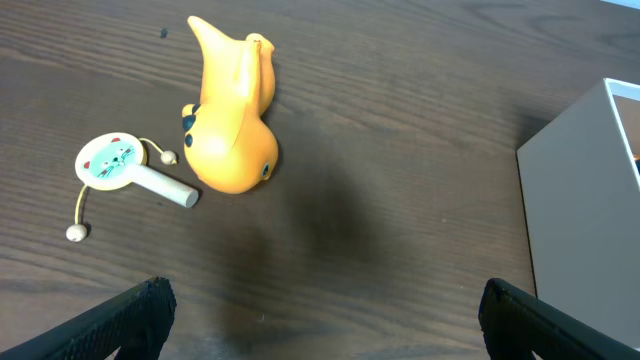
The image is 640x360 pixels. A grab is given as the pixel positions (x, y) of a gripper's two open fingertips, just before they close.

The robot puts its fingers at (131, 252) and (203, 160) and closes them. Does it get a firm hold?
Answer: No

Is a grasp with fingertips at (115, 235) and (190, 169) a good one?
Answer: No

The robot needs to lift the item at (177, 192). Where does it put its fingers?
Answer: [[68, 199], [164, 145]]

